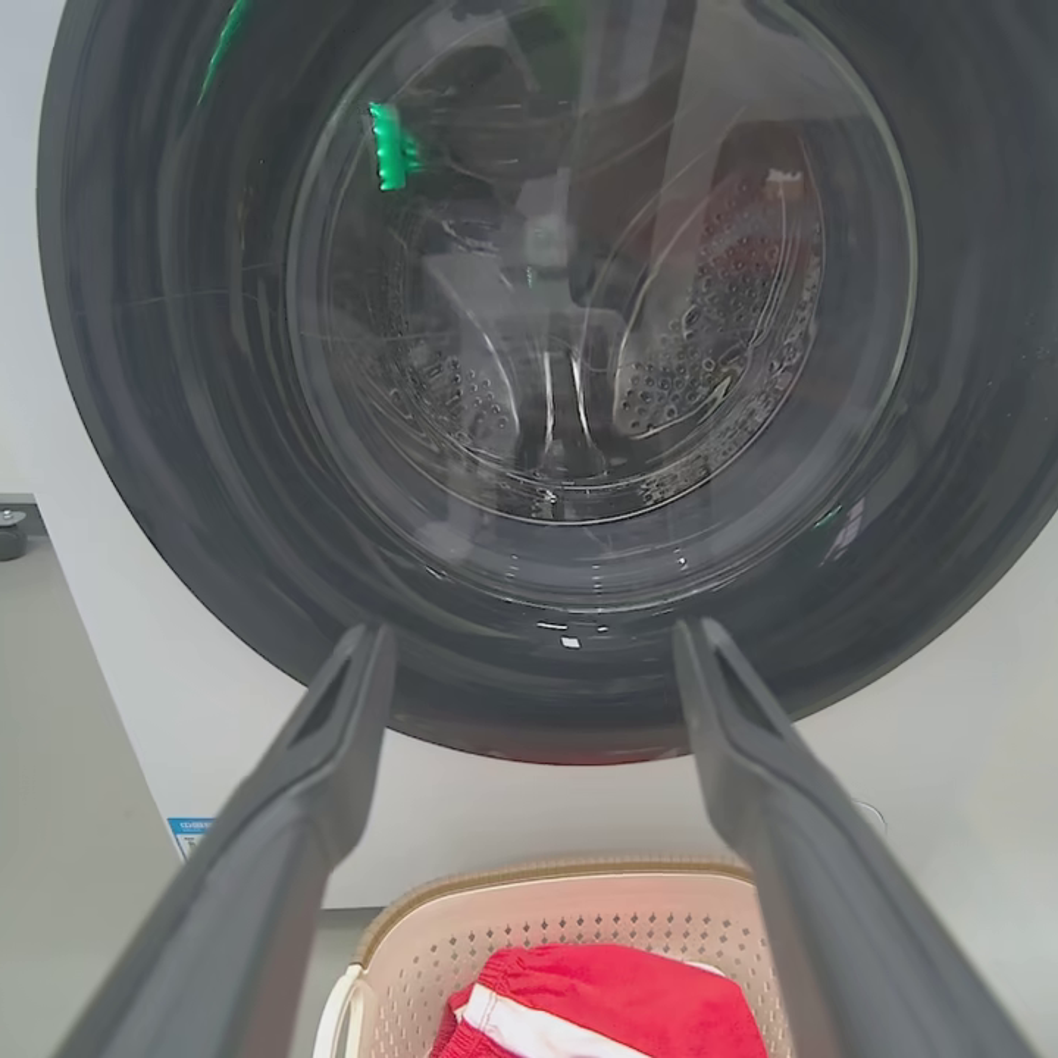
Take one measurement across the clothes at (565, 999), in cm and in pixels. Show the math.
Actual size ≈ 16.6 cm
Edge pixels: (447, 999), (747, 999)
Apparent size = 747 − 447 = 300 px
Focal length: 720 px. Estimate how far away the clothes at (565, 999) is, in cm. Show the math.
Depth = focal length × actual size / apparent size = 720 × 16.6 / 300 = 39.8 cm
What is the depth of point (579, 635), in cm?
37.4
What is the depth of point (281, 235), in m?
0.305
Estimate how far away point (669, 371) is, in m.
0.369
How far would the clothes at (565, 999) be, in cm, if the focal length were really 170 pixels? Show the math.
Depth = focal length × actual size / apparent size = 170 × 16.6 / 300 = 9.4 cm
